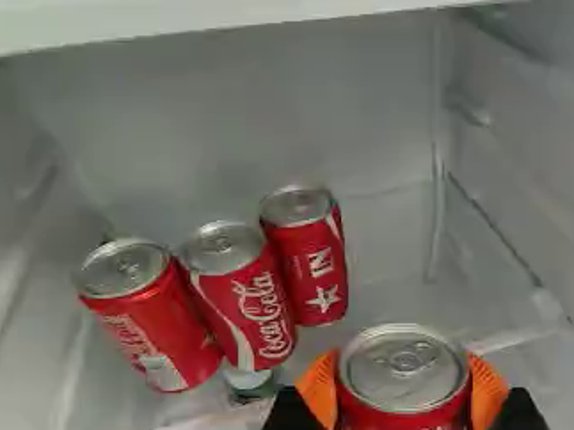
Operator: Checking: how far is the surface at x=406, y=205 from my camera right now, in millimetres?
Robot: 533mm
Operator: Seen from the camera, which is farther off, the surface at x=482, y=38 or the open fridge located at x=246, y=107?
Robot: the open fridge located at x=246, y=107
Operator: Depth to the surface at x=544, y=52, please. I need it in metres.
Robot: 0.288m
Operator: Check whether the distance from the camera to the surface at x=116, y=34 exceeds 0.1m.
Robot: yes
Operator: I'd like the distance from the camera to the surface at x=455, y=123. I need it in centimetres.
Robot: 46.1cm
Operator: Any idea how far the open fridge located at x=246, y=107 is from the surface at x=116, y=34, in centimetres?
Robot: 28.9cm
